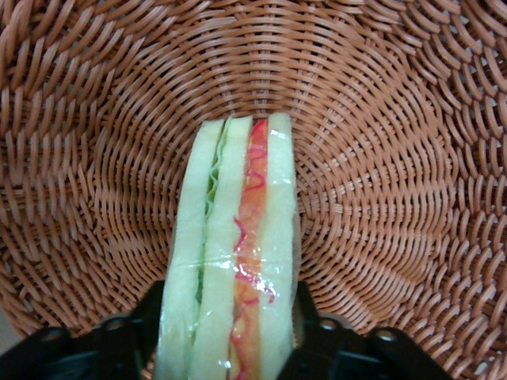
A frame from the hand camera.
What is the sandwich seen at (238, 238)'s position relative to the fingertips, in the tool frame? Roughly is fine. right: 1 cm, up: 4 cm and back: 4 cm
